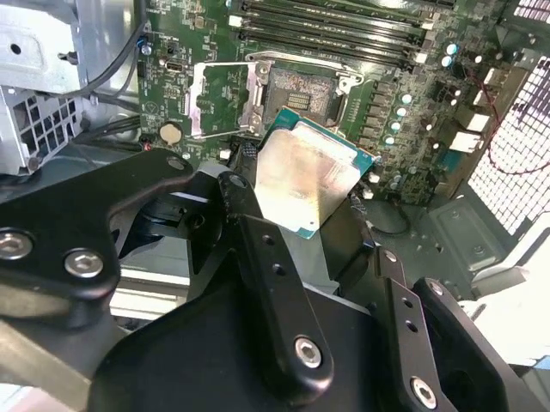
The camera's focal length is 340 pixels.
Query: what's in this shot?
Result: A black multi-jointed gripper is holding a flat, silver-topped chip in front of a green motherboard inside an open computer case.
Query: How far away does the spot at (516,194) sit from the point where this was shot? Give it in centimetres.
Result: 25.1 centimeters.
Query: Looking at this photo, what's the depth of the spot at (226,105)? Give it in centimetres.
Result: The camera is 31.0 centimeters from the spot at (226,105).
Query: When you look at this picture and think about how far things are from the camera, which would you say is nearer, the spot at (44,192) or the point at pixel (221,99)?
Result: That would be the spot at (44,192).
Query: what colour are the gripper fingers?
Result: The gripper fingers are black.
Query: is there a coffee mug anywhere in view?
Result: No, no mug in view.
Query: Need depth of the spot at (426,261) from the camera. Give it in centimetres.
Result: Close to 29.7 centimeters.
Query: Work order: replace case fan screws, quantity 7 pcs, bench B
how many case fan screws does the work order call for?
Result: 7 pcs
